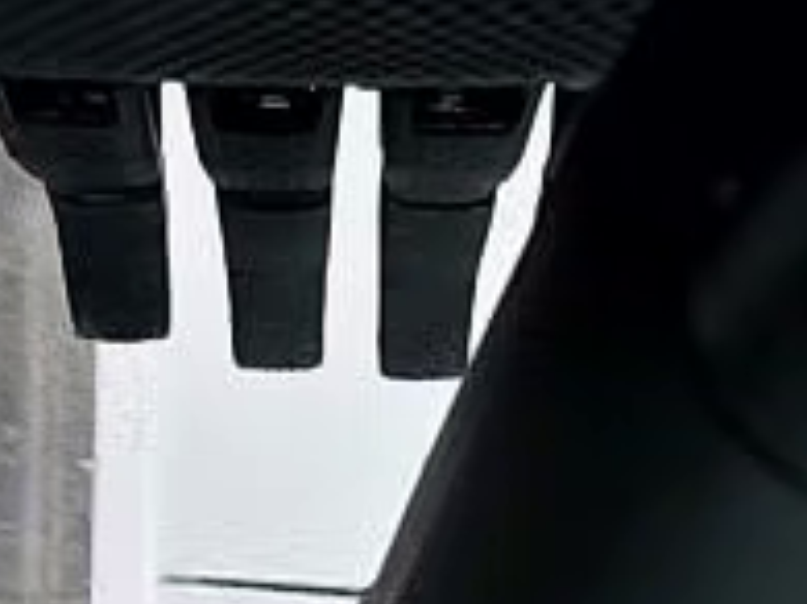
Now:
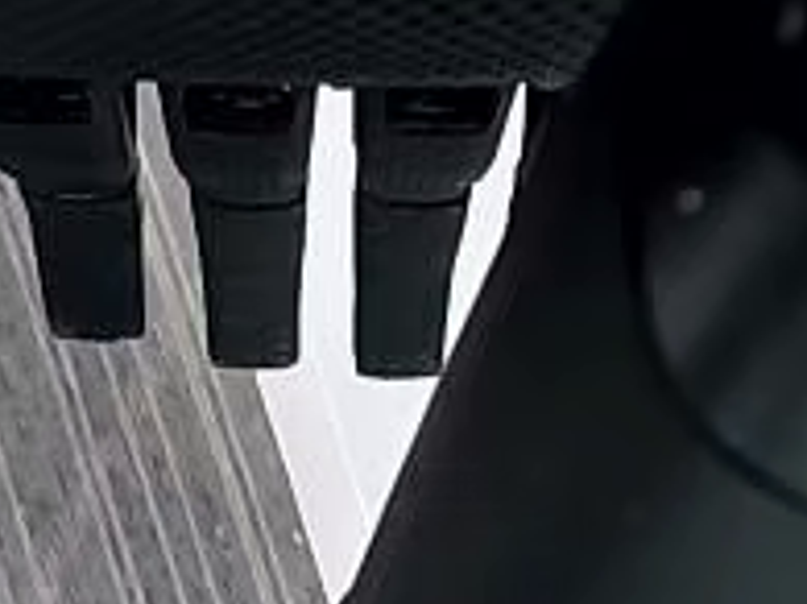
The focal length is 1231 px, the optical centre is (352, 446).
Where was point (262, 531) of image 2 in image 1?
[52, 448]
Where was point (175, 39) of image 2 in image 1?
on the gripper
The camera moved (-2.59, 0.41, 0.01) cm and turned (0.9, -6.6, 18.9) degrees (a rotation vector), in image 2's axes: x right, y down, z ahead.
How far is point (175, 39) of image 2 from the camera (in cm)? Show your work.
In image 1: it moves with the camera, so can't triangulate
Estimated depth ≈ 7.7 cm
